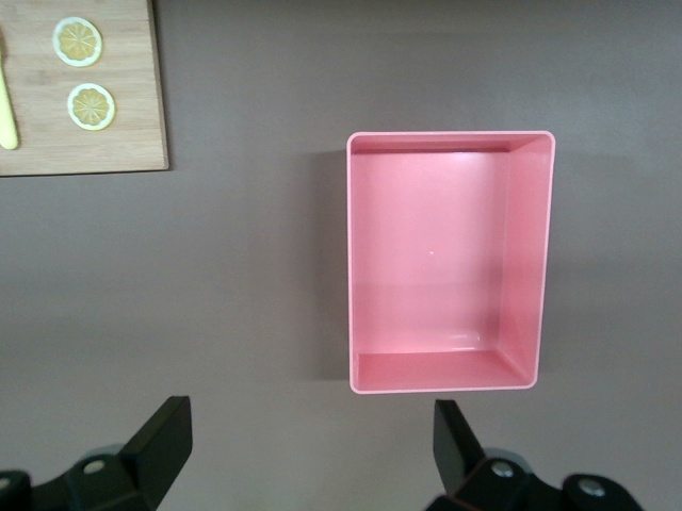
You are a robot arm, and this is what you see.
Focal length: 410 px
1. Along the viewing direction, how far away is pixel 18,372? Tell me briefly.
Approximately 61.2 cm.
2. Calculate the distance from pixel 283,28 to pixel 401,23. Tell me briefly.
My estimate is 15.4 cm.
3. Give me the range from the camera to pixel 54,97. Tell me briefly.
53.6 cm or so.
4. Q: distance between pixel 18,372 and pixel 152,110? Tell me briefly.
Roughly 44.1 cm in a straight line.
